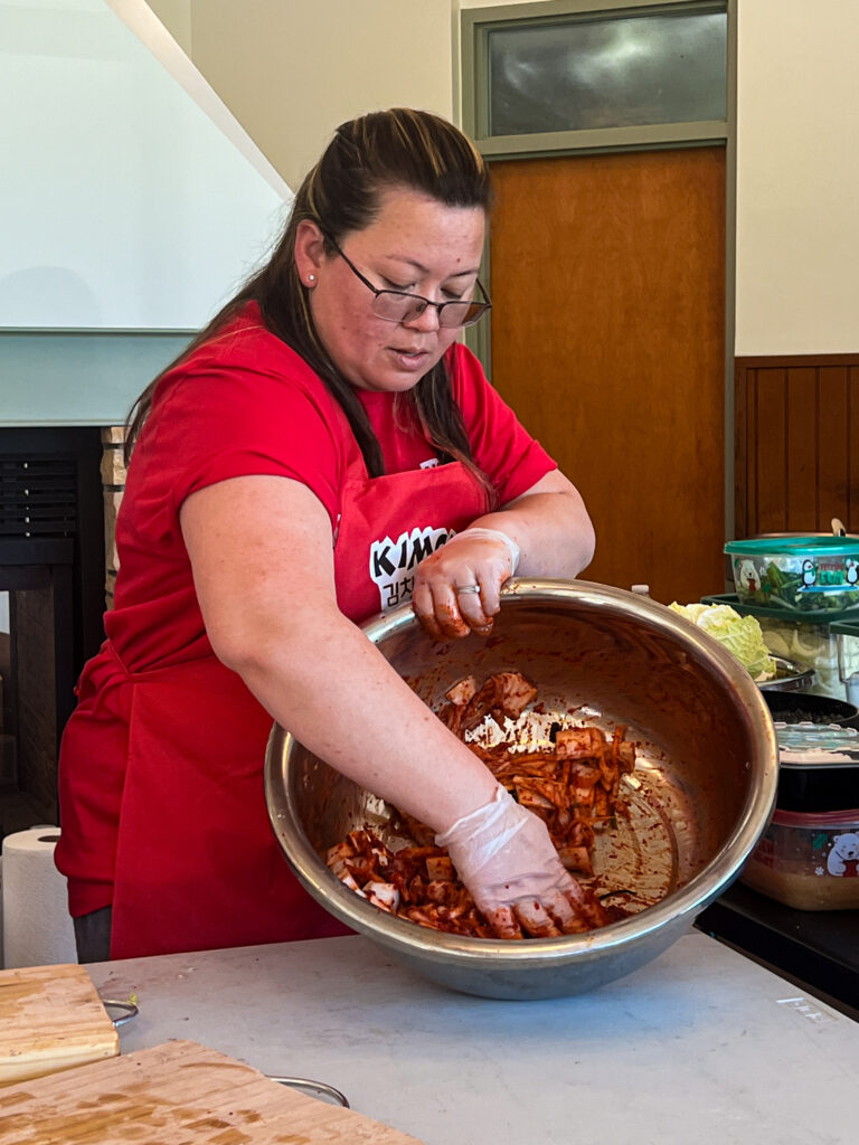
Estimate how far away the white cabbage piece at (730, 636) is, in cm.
172.1
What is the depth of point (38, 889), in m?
2.17
